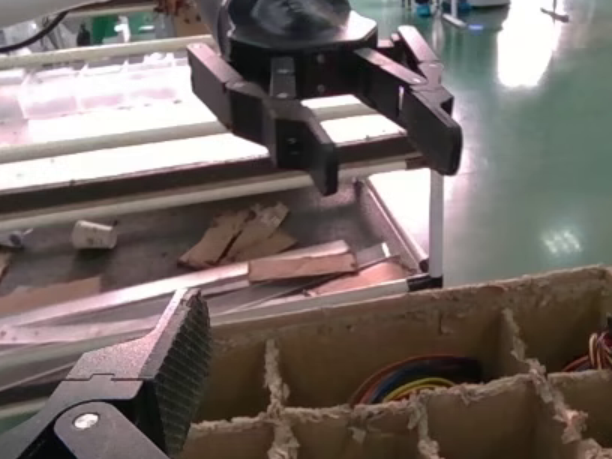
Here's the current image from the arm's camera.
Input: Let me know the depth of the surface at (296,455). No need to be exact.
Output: The camera is 43 cm from the surface at (296,455).
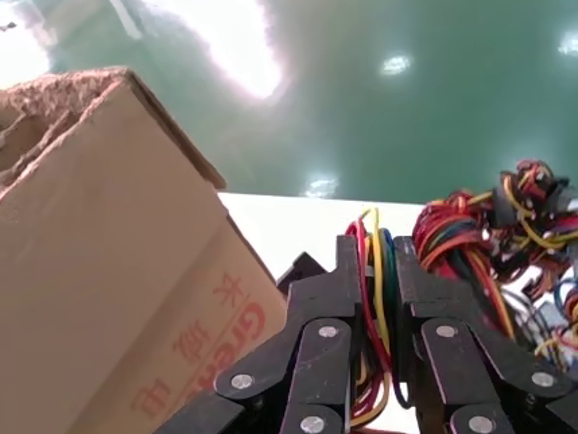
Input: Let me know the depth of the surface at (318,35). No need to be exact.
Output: The camera is 270 cm from the surface at (318,35).
